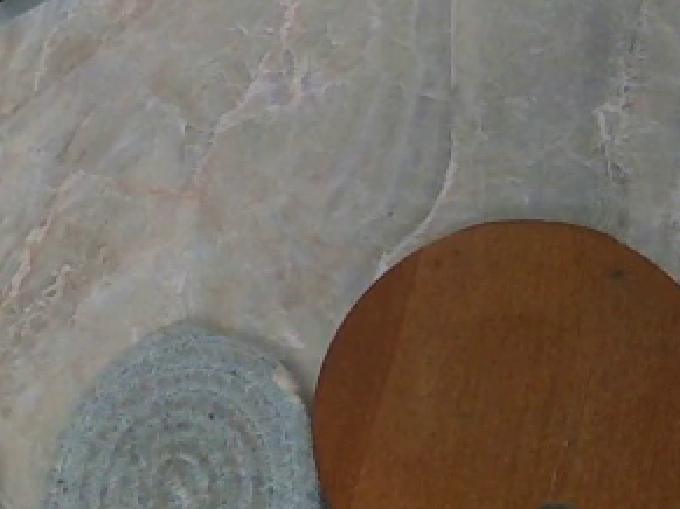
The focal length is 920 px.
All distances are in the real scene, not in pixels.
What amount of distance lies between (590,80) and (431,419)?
120mm

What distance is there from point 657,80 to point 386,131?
3.38 inches

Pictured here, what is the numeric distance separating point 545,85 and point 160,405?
163 mm

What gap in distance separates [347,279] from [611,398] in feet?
0.302

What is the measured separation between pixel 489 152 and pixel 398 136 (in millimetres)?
33

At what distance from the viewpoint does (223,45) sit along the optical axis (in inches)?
14.71

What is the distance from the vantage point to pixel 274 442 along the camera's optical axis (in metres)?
0.279

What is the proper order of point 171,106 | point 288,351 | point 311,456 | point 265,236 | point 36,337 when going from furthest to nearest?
point 171,106, point 36,337, point 265,236, point 288,351, point 311,456

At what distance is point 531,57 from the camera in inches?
12.27

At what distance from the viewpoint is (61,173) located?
1.244 feet

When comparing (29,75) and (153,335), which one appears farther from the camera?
(29,75)

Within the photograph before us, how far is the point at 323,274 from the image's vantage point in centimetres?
30.7

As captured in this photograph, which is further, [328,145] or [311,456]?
[328,145]

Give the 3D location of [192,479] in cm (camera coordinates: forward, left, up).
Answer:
(28.4, 4.6, -7.0)

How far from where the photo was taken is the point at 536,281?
0.265m

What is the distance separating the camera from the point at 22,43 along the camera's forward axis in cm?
43.4

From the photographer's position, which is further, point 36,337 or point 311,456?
point 36,337

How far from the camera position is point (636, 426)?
23.9 cm

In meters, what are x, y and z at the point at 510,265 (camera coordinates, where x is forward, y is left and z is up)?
(0.270, -0.047, -0.003)

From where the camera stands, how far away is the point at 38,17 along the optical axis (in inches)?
17.24

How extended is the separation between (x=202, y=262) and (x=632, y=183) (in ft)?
0.473

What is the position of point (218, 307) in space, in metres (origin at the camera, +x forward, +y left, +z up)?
(0.317, 0.043, -0.018)

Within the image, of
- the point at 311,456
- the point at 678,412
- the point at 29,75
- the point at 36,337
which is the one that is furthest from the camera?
the point at 29,75
